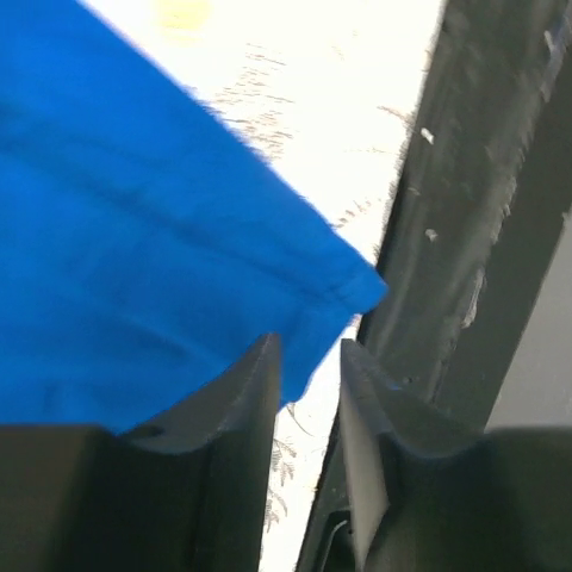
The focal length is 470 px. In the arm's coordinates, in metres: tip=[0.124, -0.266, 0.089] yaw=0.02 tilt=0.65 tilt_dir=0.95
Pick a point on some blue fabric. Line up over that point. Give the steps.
Blue fabric: pixel (122, 247)
Where the gripper would land: (243, 276)
Offset right in the picture ≈ -0.050 m
Offset up in the picture ≈ 0.021 m
Picture right, in the arm's axes = (cos(yaw), sin(yaw)) = (cos(0.02), sin(0.02)) = (1.000, 0.020)
Picture up, in the arm's axes = (-sin(yaw), cos(yaw)) = (-0.020, 1.000)
Move = offset right * picture right + offset up * picture up = -0.050 * (1.000, 0.020) + 0.021 * (-0.020, 1.000) = (-0.050, 0.020) m
New position = tip + move = (0.124, -0.266) + (-0.050, 0.020) = (0.074, -0.246) m
Length of the move = sqrt((-0.050)^2 + 0.020^2) = 0.054 m
Lined up before the move (within 0.02 m)? 0.054 >= 0.02, so no
